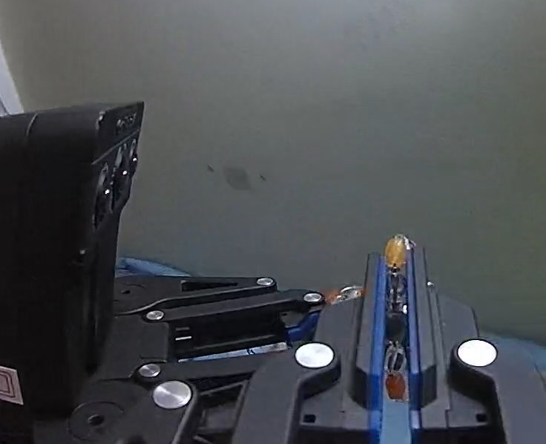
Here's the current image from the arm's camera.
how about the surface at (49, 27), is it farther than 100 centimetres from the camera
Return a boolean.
False

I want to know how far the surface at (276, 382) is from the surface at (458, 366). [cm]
3.3 centimetres.

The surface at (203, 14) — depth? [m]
0.404 metres.

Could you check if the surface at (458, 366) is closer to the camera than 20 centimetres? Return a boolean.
True

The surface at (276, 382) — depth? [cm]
7.7 centimetres.

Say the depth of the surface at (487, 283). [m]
0.392 metres.

